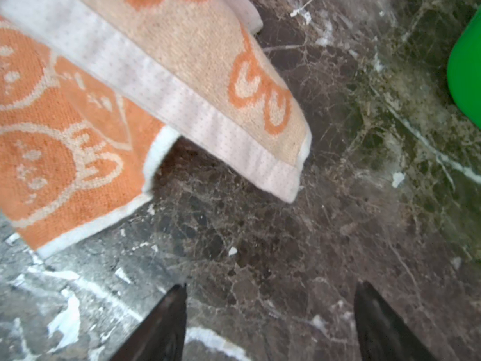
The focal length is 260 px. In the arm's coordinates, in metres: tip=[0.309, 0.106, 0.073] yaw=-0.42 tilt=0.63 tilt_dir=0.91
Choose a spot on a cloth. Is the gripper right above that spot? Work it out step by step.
Cloth: pixel (75, 50)
Spot straight below the gripper: (248, 254)
Offset right in the picture ≈ -0.061 m
Offset up in the picture ≈ 0.076 m
Picture right, in the arm's axes = (cos(yaw), sin(yaw)) = (cos(-0.42), sin(-0.42)) = (0.913, -0.408)
Picture up, in the arm's axes = (-sin(yaw), cos(yaw)) = (0.408, 0.913)
Move = offset right × picture right + offset up × picture up = -0.061 × (0.913, -0.408) + 0.076 × (0.408, 0.913) = (-0.025, 0.094) m
New position = tip + move = (0.309, 0.106) + (-0.025, 0.094) = (0.284, 0.200) m
Distance to move = √((-0.025)² + 0.094²) = 0.097 m
Lined up (within 0.02 m)? 0.097 ≥ 0.02, so no
